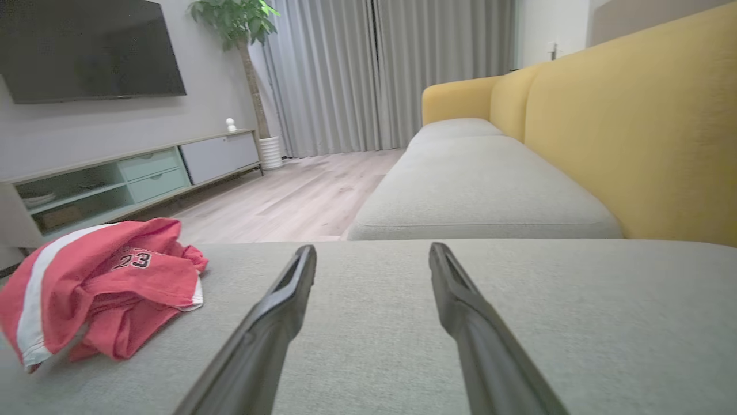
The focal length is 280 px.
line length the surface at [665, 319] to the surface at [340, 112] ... 376.8 centimetres
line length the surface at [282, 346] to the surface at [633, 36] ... 94.9 centimetres
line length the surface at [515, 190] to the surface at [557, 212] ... 10.7 centimetres
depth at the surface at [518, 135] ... 147.5 centimetres
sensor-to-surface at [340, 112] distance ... 360.6 centimetres
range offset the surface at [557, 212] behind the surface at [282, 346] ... 48.0 centimetres
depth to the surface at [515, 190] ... 64.5 centimetres
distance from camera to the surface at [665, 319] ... 24.1 centimetres
